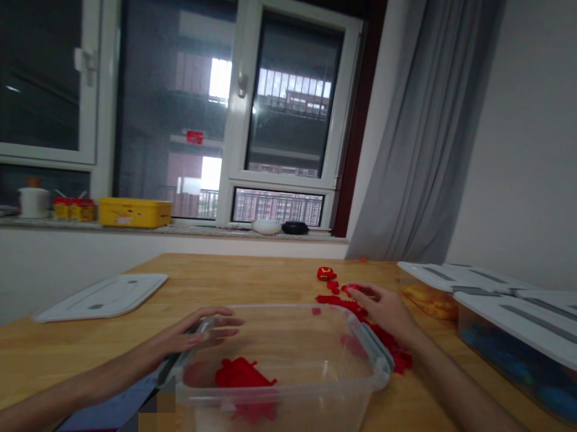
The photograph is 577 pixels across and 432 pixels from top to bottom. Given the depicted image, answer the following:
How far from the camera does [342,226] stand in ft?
3.220

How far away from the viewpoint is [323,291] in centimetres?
60.4

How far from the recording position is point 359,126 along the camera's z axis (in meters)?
0.944

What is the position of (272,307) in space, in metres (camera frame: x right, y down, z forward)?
(-0.040, 0.316, 0.503)

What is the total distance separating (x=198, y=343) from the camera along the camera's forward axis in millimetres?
239

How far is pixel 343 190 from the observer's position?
3.218 ft

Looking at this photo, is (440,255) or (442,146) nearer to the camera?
(442,146)

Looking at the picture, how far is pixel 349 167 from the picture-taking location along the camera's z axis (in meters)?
0.969

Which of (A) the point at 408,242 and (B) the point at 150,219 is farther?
(A) the point at 408,242

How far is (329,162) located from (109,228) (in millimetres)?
1095

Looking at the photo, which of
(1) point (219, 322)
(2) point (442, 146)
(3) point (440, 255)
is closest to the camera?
(1) point (219, 322)

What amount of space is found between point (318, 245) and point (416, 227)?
530 millimetres

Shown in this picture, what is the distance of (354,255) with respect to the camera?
1005 mm

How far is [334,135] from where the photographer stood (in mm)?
1053

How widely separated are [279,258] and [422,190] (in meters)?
0.842

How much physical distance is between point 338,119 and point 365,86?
0.218 metres

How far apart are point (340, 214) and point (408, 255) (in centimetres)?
49.3

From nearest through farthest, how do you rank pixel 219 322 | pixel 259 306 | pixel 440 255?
1. pixel 219 322
2. pixel 259 306
3. pixel 440 255

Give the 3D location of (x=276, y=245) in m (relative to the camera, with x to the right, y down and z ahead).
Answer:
(-0.054, 0.187, 0.934)

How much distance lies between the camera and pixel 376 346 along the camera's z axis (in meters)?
0.246

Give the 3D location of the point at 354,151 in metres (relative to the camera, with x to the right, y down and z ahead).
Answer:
(0.340, -0.435, 0.949)

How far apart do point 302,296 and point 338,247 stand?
481mm
